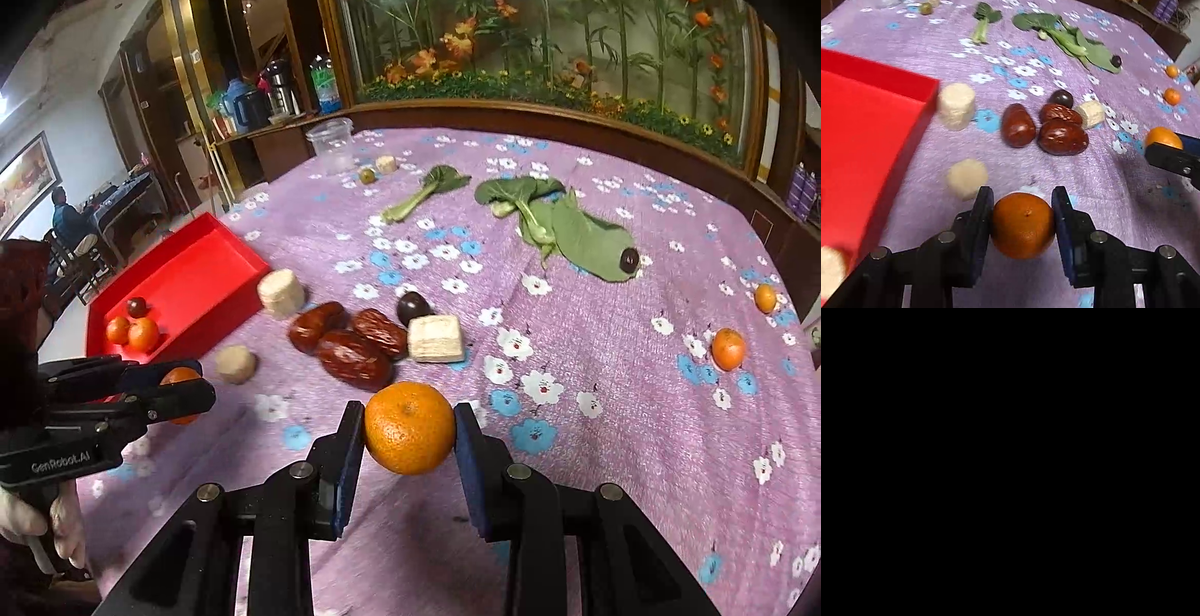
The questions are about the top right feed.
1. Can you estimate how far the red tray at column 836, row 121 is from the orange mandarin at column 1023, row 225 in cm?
Straight line: 19.2 cm.
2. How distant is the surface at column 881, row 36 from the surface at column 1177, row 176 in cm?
My estimate is 45.4 cm.
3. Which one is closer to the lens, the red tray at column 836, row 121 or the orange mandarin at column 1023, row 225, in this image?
Looks like the orange mandarin.
